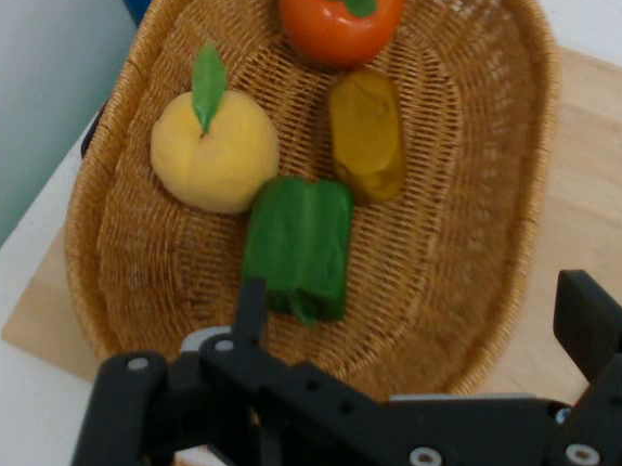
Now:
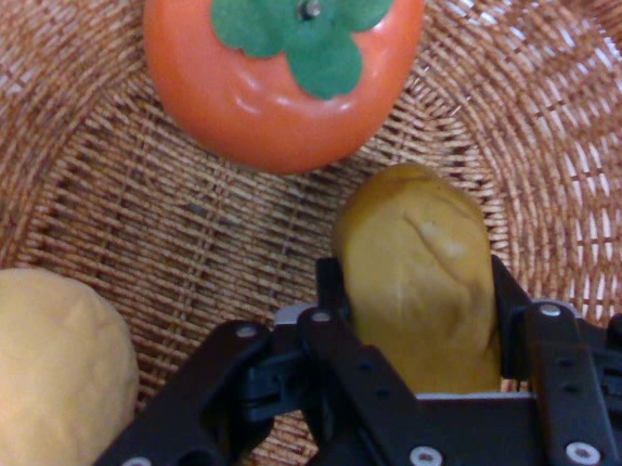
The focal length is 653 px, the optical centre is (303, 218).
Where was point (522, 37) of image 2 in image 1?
[461, 3]
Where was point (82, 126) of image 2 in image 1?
[244, 59]
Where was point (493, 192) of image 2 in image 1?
[454, 82]
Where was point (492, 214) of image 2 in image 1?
[453, 92]
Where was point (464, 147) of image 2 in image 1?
[437, 62]
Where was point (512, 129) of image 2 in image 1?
[460, 50]
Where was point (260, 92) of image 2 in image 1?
[333, 16]
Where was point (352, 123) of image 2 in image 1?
[374, 32]
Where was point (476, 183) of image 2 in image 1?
[444, 78]
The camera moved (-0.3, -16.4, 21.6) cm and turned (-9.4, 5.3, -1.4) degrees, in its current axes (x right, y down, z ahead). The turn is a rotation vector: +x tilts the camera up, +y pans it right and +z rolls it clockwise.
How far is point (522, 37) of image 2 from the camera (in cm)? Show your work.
In image 1: (461, 3)
Lens distortion: small
Without the rotation = (461, 3) rotated by (9.4, -5.3, 1.4) degrees = (414, -115)
Disparity in y = -115 - 37 = -152 px
Pixels from centre = -115 - 218 = -333 px
Depth = (focal length * move down - pixels from centre * move ahead) / disparity = (653 * (-16.4) - (-333) * 21.6) / (-152) = (-10709.2 - (-7192.8)) / (-152) = -3516.4 / (-152) = 23.1 cm
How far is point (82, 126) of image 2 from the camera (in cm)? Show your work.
In image 1: (244, 59)
Lens distortion: small
Without the rotation = (244, 59) rotated by (9.4, -5.3, 1.4) degrees = (183, -66)
Disparity in y = -66 - 126 = -192 px
Pixels from centre = -66 - 218 = -284 px
Depth = (focal length * move down - pixels from centre * move ahead) / disparity = (653 * (-16.4) - (-284) * 21.6) / (-192) = (-10709.2 - (-6134.4)) / (-192) = -4574.8 / (-192) = 23.8 cm
